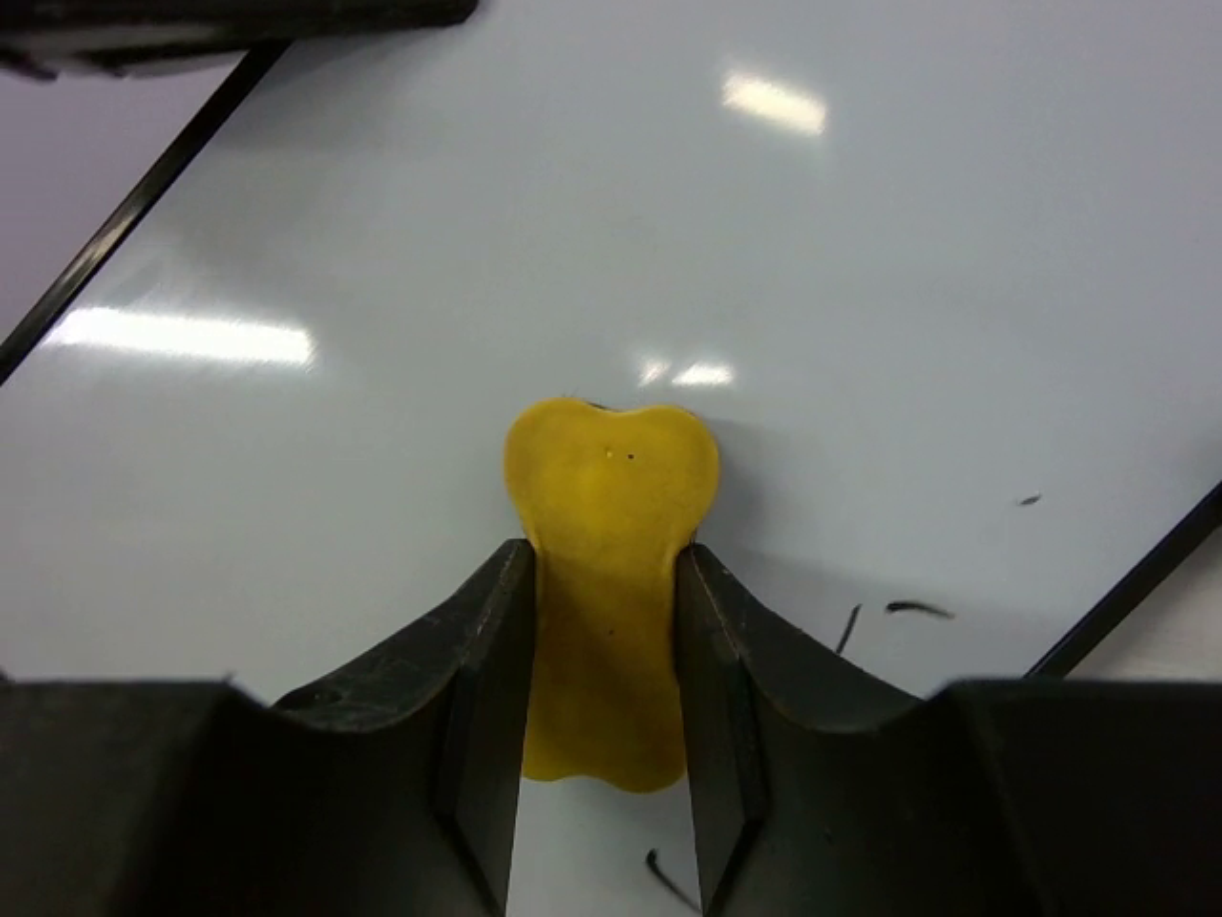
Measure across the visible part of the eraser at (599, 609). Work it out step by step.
Physical size ≈ 6.8 cm
Opposite edges: (587, 776), (615, 410)
Size in the image = √((615 − 587)² + (776 − 410)²) = 367 px
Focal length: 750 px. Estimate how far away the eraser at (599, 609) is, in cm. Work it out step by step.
Depth = focal length × physical size ÷ size in the image = 750 × 6.8 ÷ 367 = 13.9 cm
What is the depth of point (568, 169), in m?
0.158
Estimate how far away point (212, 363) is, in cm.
17.7
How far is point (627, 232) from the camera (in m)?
0.156
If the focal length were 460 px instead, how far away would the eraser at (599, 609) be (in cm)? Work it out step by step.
Depth = focal length × physical size ÷ size in the image = 460 × 6.8 ÷ 367 = 8.5 cm
